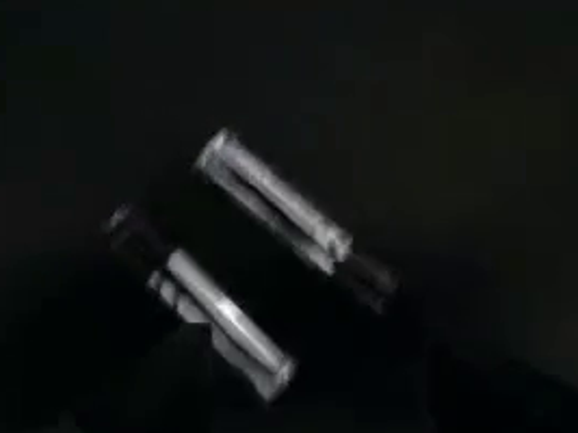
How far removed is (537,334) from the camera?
0.459ft

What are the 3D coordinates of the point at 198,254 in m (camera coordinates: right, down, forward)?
(-0.017, 0.007, 0.131)

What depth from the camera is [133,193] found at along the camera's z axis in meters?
0.13

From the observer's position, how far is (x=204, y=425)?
100 millimetres

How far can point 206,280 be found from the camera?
12.8cm

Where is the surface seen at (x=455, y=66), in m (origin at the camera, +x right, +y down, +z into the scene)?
(0.032, -0.029, 0.138)

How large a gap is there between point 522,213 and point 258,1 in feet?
0.21

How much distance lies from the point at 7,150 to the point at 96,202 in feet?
0.06

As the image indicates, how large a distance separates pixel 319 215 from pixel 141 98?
4.0cm

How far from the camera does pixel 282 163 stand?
0.13 m

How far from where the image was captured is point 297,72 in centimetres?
13.4

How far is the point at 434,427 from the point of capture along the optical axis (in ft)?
0.45

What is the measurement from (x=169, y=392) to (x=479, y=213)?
0.08m

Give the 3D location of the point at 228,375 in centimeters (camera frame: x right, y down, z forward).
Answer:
(-1.2, 3.0, 13.2)

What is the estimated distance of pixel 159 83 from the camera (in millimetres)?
131

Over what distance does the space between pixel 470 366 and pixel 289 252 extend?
0.05 m

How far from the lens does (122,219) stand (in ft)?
0.43
